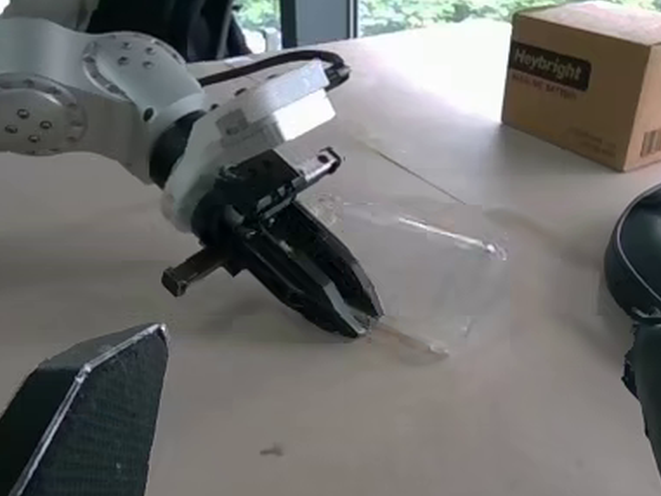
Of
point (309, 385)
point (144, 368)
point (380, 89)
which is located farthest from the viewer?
point (380, 89)

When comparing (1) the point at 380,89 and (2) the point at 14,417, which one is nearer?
(2) the point at 14,417

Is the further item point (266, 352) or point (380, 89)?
point (380, 89)

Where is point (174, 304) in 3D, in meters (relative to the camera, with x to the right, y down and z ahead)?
(-0.082, 0.030, 0.363)

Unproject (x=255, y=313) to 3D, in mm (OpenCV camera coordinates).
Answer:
(-38, 34, 355)

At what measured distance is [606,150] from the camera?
1.632 feet

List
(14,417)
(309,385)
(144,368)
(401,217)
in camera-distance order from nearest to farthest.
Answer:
1. (14,417)
2. (144,368)
3. (309,385)
4. (401,217)

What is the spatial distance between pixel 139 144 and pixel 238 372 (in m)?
0.13

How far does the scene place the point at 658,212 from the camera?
38.3 cm

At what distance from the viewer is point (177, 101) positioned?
1.149 feet

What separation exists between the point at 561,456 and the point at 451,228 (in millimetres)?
192

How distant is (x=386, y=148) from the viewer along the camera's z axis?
55.1cm

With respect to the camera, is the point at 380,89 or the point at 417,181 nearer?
the point at 417,181

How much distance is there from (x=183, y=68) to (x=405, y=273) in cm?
16.2

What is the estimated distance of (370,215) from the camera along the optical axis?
44.8 cm

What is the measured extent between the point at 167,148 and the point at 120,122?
28 millimetres

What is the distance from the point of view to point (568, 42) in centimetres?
50.5

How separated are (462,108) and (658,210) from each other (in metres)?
0.27

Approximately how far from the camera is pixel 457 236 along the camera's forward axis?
1.371ft

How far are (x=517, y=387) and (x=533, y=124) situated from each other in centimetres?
31.1

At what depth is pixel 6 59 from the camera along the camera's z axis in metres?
0.34

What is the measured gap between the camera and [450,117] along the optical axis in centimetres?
60.7

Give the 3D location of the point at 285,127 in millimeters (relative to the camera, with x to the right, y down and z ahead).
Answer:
(-20, -53, 310)
